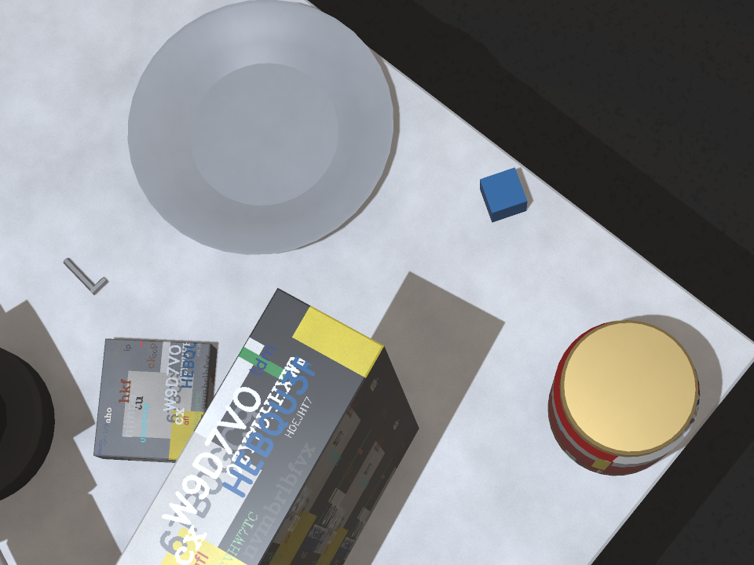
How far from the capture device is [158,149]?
0.98 metres

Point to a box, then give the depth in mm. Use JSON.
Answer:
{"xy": [151, 398], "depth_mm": 930}

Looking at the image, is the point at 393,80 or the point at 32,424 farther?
the point at 393,80

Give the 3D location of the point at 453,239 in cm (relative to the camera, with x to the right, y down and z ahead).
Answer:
(5.3, -2.9, 96.4)

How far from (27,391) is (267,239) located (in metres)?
0.19

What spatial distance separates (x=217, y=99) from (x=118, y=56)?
8.3 centimetres

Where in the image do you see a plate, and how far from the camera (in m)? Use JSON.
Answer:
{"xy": [260, 127], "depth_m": 0.988}

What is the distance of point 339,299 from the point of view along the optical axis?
0.96 m

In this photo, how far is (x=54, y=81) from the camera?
3.322 ft

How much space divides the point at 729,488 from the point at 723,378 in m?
0.85

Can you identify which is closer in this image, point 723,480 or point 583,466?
point 583,466

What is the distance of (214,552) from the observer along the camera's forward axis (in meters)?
0.61

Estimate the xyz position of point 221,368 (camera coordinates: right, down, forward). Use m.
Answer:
(-0.106, 0.059, 0.957)

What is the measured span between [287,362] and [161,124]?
0.40 metres

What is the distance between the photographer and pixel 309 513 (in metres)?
0.67

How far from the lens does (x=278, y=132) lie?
98.6cm

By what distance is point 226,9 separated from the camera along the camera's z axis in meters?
0.99

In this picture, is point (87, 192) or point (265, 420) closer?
point (265, 420)

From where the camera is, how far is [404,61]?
188.6 centimetres
